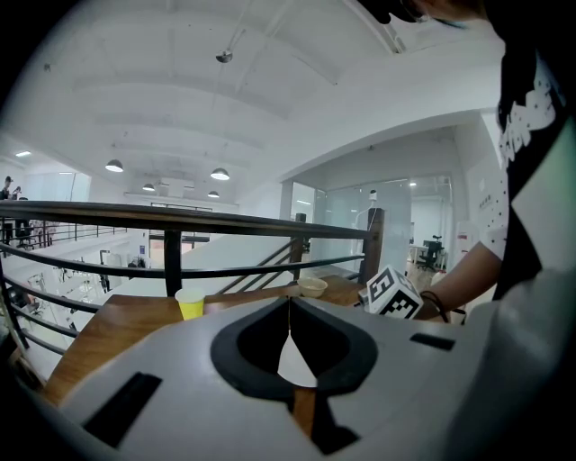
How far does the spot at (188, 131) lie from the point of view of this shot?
2833mm
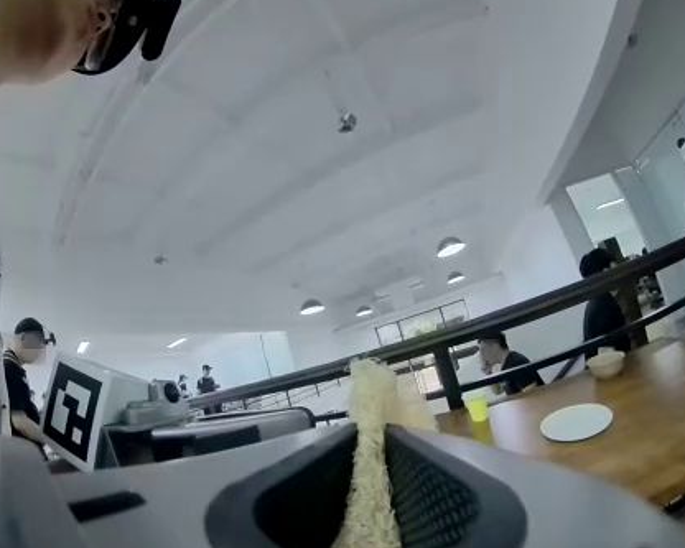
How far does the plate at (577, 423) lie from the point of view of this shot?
316mm
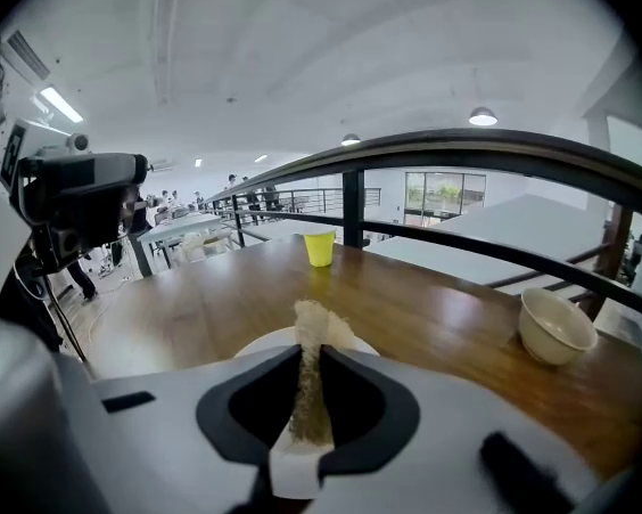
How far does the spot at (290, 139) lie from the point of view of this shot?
4301mm
